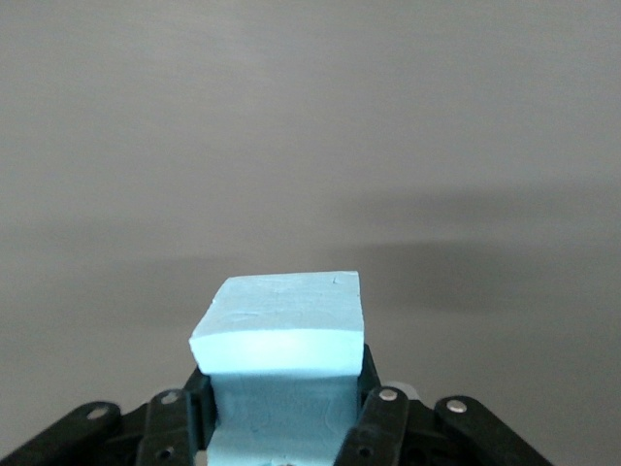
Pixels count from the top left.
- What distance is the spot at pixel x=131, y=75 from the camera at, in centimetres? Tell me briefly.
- Maybe 33.1 centimetres.
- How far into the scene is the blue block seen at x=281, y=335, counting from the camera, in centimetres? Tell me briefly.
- About 12.3 centimetres.
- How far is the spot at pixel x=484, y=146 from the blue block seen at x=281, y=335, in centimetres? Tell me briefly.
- Close to 28.0 centimetres.
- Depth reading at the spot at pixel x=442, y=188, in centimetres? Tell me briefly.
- I'd say 33.8 centimetres.
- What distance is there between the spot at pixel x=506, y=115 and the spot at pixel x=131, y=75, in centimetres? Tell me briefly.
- 32.8 centimetres
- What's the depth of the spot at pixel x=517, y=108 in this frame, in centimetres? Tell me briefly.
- Roughly 31.4 centimetres from the viewpoint.
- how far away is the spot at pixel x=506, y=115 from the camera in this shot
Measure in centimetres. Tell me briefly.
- I'd say 31.6 centimetres.
